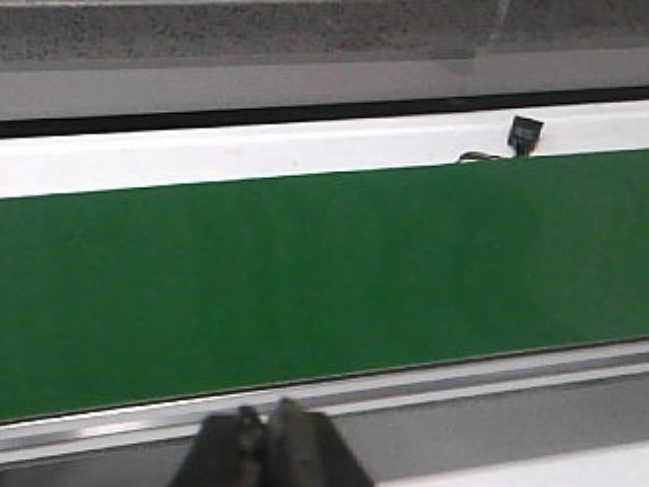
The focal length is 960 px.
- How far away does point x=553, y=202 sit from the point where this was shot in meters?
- About 0.521 metres.
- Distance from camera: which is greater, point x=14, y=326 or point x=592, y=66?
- Point x=592, y=66.
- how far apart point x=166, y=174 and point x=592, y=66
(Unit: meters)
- About 0.351 metres.
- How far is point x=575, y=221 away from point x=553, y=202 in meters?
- About 0.019 metres.
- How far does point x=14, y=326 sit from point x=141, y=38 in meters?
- About 0.281 metres.
